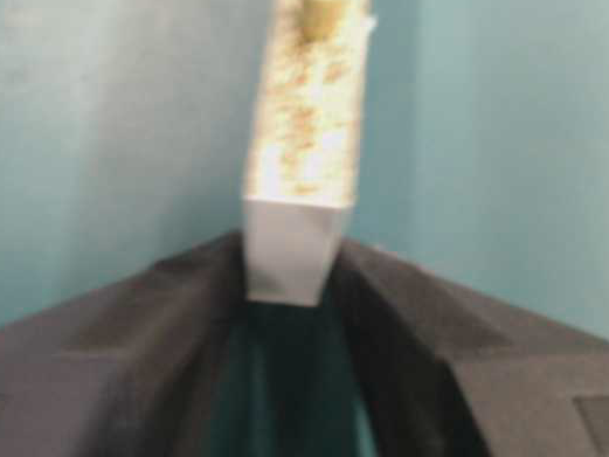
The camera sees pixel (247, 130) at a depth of 16 cm.
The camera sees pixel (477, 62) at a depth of 17 cm.
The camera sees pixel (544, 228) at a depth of 16 cm.
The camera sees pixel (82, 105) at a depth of 16 cm.
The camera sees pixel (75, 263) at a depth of 15 cm.
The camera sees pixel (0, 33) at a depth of 16 cm.
